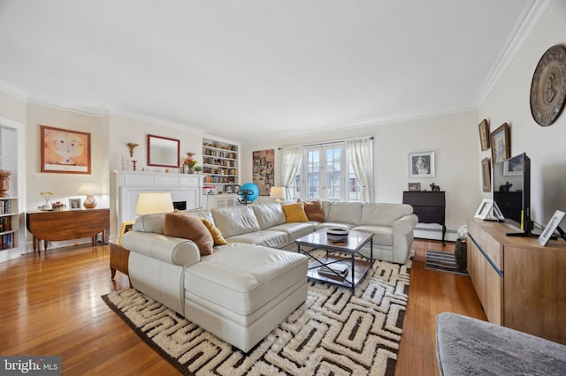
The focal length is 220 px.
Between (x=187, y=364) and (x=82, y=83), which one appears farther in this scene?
(x=82, y=83)

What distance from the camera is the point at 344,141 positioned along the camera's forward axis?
5379 millimetres

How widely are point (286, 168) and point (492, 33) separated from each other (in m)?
4.60

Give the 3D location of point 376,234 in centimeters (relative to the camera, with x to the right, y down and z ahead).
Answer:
(134, 67, 322)

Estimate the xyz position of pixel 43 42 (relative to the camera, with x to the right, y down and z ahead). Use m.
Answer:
(-2.39, -1.45, 2.24)

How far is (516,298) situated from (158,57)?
3717mm

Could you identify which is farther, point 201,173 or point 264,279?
point 201,173

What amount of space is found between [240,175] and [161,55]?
15.8ft

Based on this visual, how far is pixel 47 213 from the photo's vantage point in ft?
11.8

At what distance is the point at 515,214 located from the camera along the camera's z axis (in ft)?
5.75

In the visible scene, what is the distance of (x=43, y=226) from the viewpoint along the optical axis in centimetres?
355

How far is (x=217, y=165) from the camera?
6469 mm

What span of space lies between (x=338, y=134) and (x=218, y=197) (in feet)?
11.8

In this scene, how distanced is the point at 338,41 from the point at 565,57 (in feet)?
5.50

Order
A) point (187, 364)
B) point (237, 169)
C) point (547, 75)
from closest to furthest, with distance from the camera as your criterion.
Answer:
1. point (187, 364)
2. point (547, 75)
3. point (237, 169)

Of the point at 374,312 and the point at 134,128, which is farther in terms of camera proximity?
the point at 134,128

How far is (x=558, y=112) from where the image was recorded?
1.67 m

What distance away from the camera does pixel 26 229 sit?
361 centimetres

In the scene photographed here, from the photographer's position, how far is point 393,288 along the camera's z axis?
237 centimetres

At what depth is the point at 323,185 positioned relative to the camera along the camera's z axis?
227 inches

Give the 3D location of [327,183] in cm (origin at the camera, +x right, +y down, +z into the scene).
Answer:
(114, -12, 572)

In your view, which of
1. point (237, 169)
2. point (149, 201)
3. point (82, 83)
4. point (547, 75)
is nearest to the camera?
point (547, 75)

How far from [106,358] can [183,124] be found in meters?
4.65
